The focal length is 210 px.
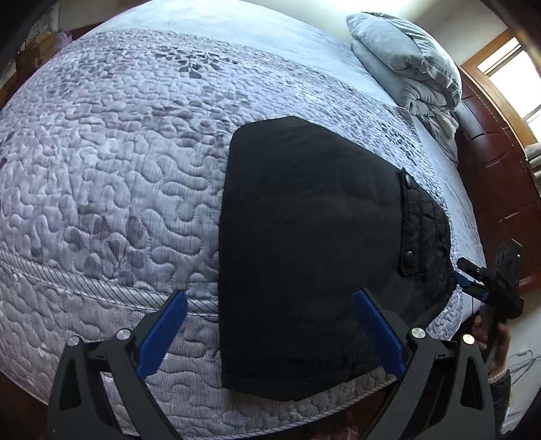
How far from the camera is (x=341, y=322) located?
0.419 ft

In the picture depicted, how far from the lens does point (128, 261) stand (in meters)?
0.146

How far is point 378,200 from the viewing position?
0.165 meters

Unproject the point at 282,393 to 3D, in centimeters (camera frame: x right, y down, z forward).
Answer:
(0.9, 11.2, 11.2)

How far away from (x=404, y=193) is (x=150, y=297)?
25.8cm

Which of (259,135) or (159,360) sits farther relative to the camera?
(259,135)

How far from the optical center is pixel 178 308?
100mm

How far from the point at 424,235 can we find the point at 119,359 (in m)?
0.281

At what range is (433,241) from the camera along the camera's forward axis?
20.5cm

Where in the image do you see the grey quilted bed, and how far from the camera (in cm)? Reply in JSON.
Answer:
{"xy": [112, 176], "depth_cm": 15.6}

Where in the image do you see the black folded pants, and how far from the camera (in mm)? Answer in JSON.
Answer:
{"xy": [314, 254], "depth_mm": 135}

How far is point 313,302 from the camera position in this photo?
0.127 m

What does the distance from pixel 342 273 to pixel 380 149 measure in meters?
0.409

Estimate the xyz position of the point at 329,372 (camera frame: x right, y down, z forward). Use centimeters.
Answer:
(4.2, 9.9, 11.8)

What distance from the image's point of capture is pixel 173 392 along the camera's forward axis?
12.3cm

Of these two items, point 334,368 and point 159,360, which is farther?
point 334,368

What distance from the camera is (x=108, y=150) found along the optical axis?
161 mm

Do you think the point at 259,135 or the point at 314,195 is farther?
the point at 259,135

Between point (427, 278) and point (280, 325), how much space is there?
19.9 cm
